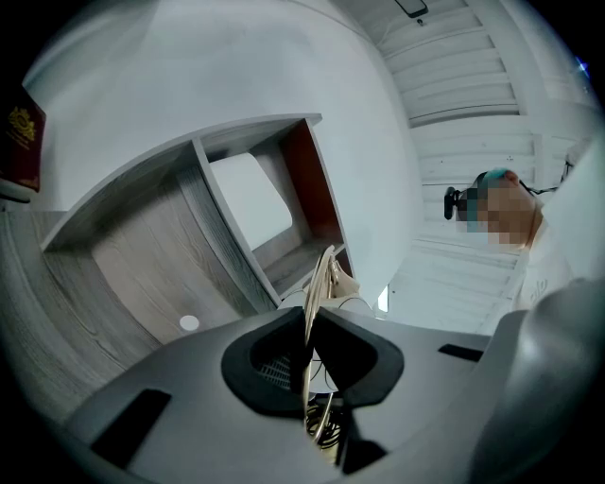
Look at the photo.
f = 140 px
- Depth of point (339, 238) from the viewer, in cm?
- 36.8 centimeters
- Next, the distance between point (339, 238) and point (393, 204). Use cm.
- 69.6 centimeters
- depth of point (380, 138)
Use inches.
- 26.0 inches
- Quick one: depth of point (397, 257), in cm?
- 97.9 centimeters
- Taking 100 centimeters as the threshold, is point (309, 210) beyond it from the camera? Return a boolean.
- false
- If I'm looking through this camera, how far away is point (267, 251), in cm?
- 38.9 centimeters
